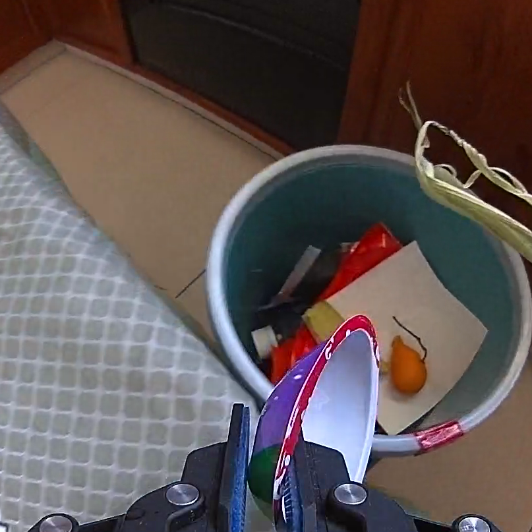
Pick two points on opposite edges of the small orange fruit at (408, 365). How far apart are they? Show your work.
Real span ≈ 4.2 cm
Edge pixels: (408, 345), (408, 395)
Span in the image = 395 − 345 = 50 px
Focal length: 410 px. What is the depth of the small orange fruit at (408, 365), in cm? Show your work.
Distance = focal length × real span / span in the image = 410 × 4.2 / 50 = 34.4 cm
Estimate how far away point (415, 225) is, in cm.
34.3
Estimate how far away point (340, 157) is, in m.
0.300
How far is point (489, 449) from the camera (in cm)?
61.1
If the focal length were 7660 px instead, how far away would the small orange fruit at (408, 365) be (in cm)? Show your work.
Distance = focal length × real span / span in the image = 7660 × 4.2 / 50 = 643.4 cm
